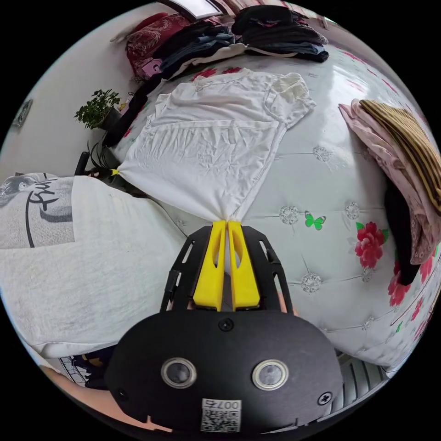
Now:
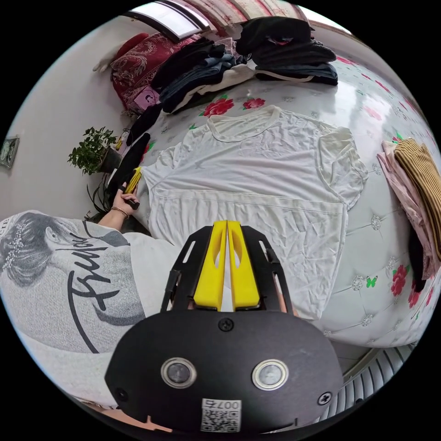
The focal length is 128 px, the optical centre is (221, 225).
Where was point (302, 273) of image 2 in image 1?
[223, 177]
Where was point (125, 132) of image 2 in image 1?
[130, 95]
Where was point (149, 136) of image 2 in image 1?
[147, 98]
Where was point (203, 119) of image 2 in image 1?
[190, 81]
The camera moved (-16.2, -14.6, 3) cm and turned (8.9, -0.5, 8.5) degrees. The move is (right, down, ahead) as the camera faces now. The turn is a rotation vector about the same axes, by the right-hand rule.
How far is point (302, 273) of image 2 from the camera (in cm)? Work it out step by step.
Same point in image 1: (223, 177)
Lens distortion: too large to triangulate
Depth ≈ 21.7 cm
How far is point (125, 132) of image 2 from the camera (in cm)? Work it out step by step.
Same point in image 1: (130, 95)
Lens distortion: too large to triangulate
Depth ≈ 80.3 cm
